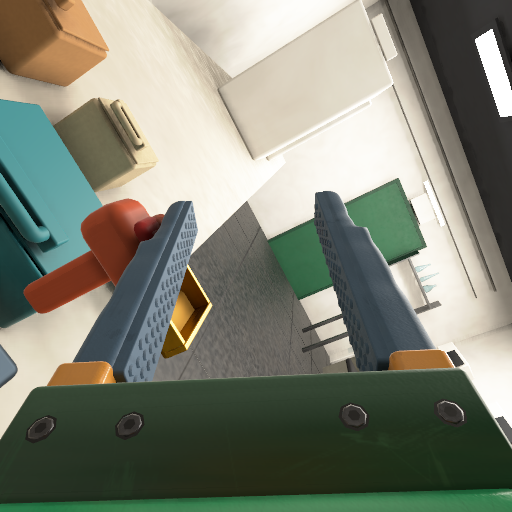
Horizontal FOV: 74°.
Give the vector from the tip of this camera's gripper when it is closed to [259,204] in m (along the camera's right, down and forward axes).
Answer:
(0.055, -0.773, 5.100)

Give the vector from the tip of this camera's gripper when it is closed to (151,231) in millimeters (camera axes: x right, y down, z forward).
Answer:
(-45, 11, -17)

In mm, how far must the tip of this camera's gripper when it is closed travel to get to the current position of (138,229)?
55

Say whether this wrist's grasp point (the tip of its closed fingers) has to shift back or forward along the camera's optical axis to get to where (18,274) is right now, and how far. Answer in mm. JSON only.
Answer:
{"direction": "forward", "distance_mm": 72}

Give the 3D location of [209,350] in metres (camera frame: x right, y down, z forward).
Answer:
(-0.313, 0.637, 2.303)

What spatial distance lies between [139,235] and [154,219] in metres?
0.014

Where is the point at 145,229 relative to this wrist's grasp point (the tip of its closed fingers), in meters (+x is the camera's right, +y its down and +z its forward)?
(-0.047, 0.010, -0.019)

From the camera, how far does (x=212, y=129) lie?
3.901 feet

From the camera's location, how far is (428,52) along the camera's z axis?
436.7 centimetres

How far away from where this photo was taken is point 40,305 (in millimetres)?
178

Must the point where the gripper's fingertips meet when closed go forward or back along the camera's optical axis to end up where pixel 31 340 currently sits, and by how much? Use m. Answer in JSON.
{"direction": "forward", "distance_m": 0.110}

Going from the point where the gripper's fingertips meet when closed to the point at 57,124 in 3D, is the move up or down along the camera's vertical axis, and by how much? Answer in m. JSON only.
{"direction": "up", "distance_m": 0.135}

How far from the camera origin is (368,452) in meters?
0.050

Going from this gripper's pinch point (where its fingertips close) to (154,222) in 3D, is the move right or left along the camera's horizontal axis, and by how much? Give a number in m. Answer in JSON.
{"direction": "left", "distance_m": 0.046}

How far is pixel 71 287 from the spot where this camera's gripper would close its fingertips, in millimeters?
100

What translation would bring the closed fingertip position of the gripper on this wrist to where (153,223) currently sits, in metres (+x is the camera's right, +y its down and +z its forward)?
(-0.046, 0.007, -0.013)

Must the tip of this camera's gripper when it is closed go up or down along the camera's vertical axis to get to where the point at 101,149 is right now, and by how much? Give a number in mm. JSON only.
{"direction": "up", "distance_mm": 106}

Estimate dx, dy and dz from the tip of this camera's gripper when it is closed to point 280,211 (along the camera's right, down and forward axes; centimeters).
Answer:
(37.8, -66.3, 509.0)
